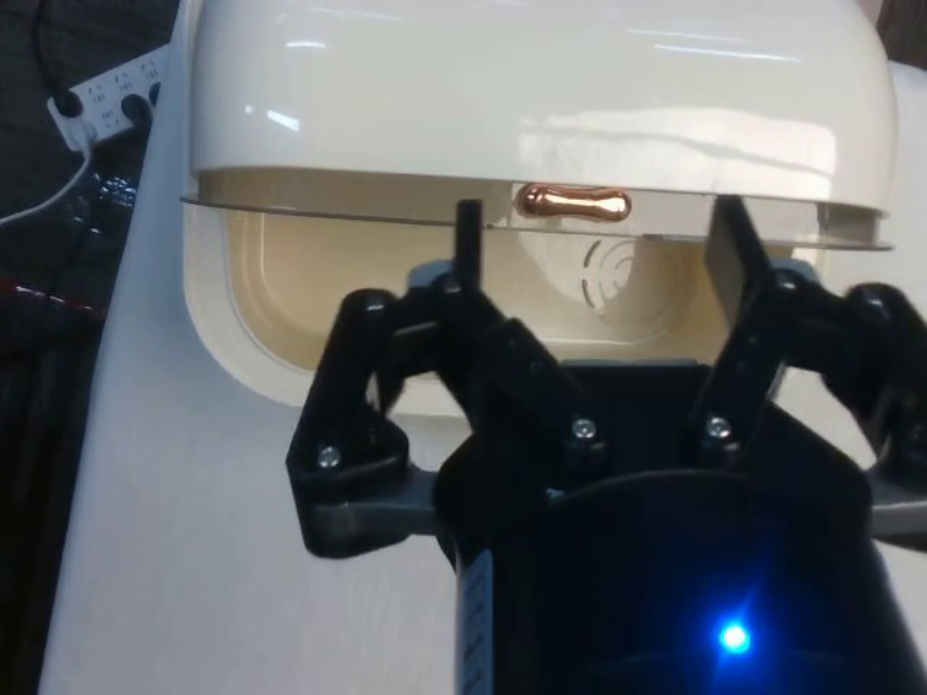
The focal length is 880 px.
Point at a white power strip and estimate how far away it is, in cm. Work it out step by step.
Location: (102, 94)
Edge pixels: (106, 73), (131, 127)
Span in pixels = sqrt((131 - 106)^2 + (127 - 73)^2) = 60 px
Real span ≈ 8.7 cm
Distance from the camera = focal length * real span / span in pixels = 880 * 8.7 / 60 = 127.6 cm
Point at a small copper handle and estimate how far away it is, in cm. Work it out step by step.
Location: (539, 199)
Edge pixels: (516, 200), (630, 205)
Span in pixels = sqrt((630 - 516)^2 + (205 - 200)^2) = 114 px
Real span ≈ 4.8 cm
Distance from the camera = focal length * real span / span in pixels = 880 * 4.8 / 114 = 37.1 cm
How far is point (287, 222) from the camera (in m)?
0.62
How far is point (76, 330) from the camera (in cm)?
136.8
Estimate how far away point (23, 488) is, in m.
1.36
